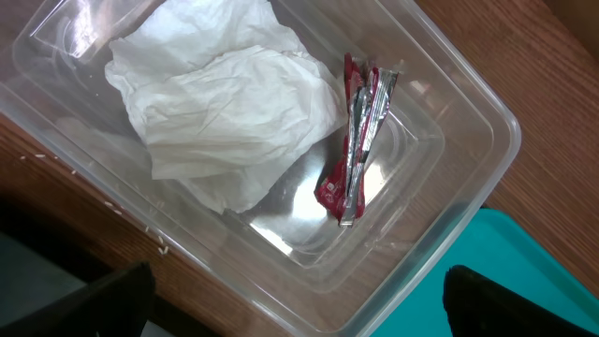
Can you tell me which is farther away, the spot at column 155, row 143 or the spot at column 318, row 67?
The spot at column 318, row 67
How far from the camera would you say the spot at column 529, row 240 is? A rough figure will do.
~0.30 m
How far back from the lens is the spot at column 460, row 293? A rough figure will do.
~0.09 m
